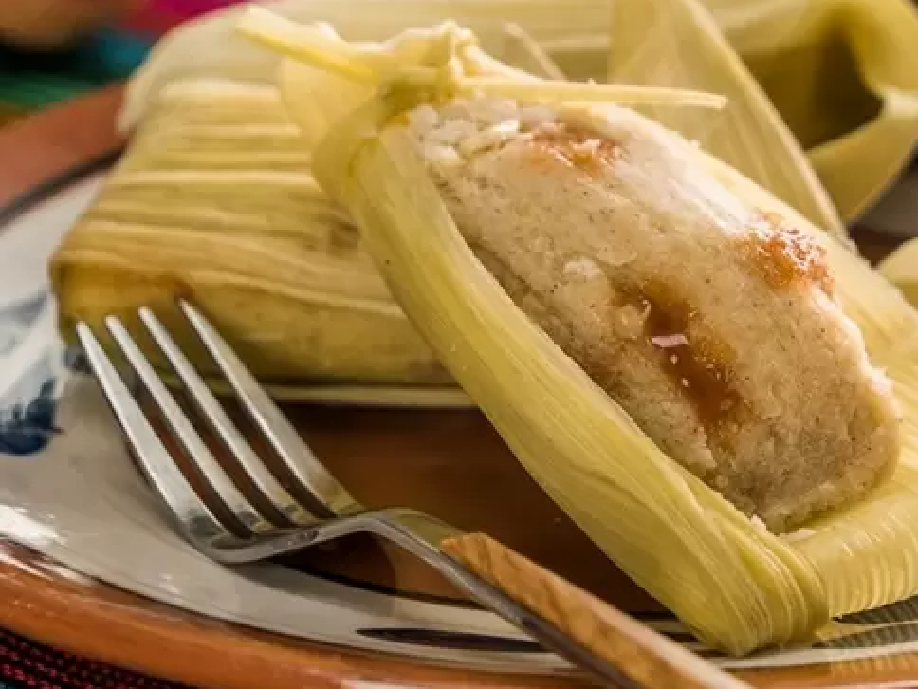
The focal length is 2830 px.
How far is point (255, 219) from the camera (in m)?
0.507
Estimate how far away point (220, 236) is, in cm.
50.6
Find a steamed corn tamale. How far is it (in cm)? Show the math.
Pixel: (670, 297)
Endpoints: (446, 103), (875, 479)
Apparent span = sqrt((875 - 446)^2 + (479 - 103)^2) = 570 px
True span: about 9.0 cm
Depth = focal length * true span / apparent span = 2830 * 9.0 / 570 = 44.7 cm
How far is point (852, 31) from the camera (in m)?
0.545
